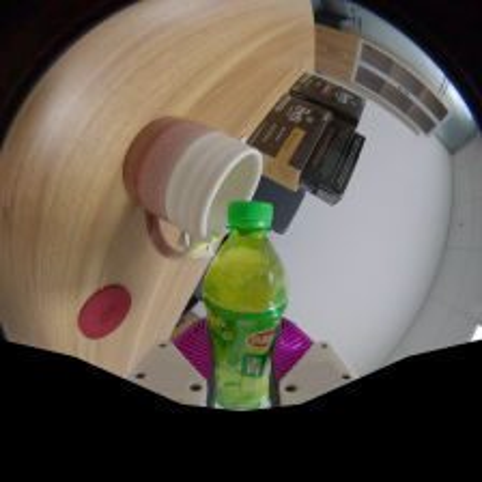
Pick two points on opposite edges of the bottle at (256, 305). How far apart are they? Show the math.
Real span ~ 4.4 cm
Opposite edges: (205, 305), (285, 305)
Span in the image = 285 - 205 = 80 px
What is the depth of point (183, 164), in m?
0.097
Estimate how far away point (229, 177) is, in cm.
15.4
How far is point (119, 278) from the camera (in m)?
0.169
